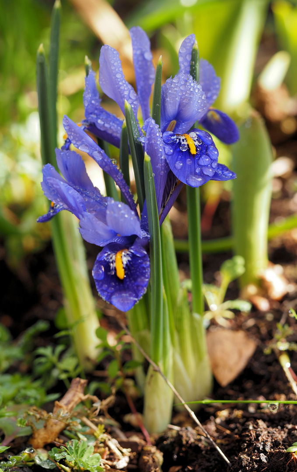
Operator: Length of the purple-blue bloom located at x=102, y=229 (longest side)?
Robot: 5.5 cm.
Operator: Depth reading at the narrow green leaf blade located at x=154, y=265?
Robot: 18.7 cm.
